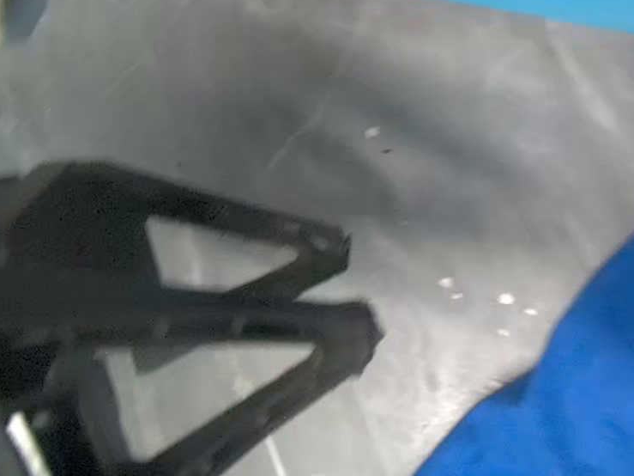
the spot at <305, 15> z-depth (metres) = 0.283
the spot at <576, 461> z-depth (metres) = 0.175
the spot at <618, 263> z-depth (metres) = 0.176
the spot at <296, 95> z-depth (metres) = 0.284
the spot at <561, 417> z-depth (metres) = 0.179
